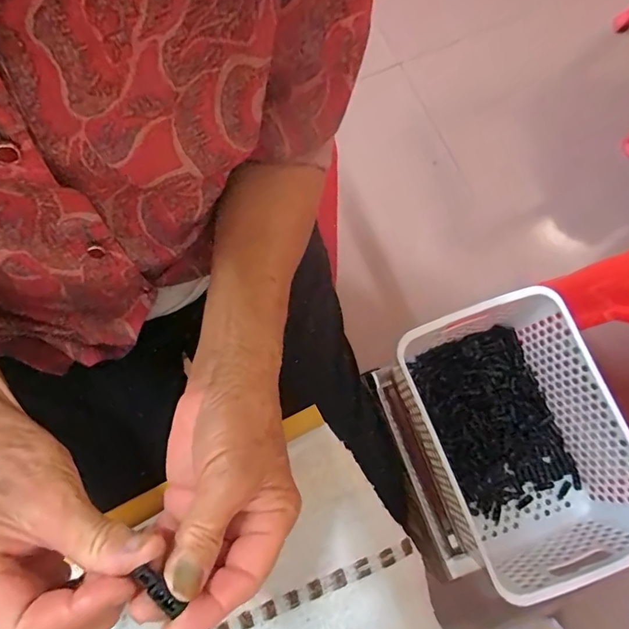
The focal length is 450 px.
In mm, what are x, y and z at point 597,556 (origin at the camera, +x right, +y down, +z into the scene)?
(311, 269, 502)

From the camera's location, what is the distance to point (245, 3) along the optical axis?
21.0 cm

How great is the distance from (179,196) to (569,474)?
1.936 feet

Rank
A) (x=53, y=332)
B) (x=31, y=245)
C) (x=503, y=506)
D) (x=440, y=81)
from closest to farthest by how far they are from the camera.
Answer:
1. (x=31, y=245)
2. (x=53, y=332)
3. (x=503, y=506)
4. (x=440, y=81)

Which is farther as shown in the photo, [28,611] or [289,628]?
[289,628]

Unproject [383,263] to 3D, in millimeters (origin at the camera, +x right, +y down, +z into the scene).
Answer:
(130, -93, 900)

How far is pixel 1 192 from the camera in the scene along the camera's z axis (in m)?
0.242

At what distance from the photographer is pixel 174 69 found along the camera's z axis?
22.1cm

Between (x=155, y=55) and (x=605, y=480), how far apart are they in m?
0.635

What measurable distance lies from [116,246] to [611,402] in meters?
0.536

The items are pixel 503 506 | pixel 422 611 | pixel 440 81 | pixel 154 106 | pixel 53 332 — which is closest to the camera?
pixel 154 106

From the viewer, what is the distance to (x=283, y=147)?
32.7 cm

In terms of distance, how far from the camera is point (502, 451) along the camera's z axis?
59.7 cm

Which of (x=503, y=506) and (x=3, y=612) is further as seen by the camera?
(x=503, y=506)

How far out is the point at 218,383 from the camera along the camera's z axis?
24.7 cm

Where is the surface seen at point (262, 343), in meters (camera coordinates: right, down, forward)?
(-0.032, 0.019, 0.273)

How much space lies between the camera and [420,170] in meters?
0.984

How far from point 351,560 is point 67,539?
0.188m

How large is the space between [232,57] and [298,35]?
0.046m

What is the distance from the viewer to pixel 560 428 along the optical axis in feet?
1.985

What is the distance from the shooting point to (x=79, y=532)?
193 mm

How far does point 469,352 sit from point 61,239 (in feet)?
1.705
